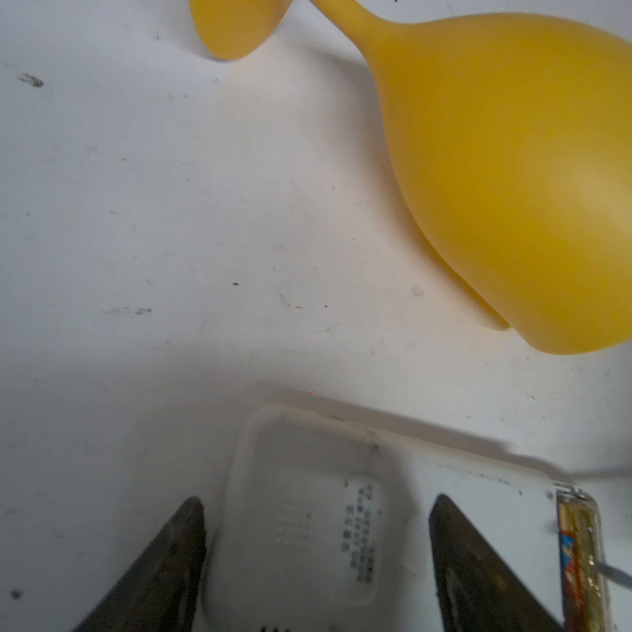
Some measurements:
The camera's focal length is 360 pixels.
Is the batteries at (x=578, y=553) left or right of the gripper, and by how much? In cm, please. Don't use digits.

nine centimetres right

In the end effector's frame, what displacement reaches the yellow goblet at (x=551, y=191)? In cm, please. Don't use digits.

six centimetres right / seven centimetres up / three centimetres forward

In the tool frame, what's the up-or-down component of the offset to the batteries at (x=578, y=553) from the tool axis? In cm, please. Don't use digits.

three centimetres down

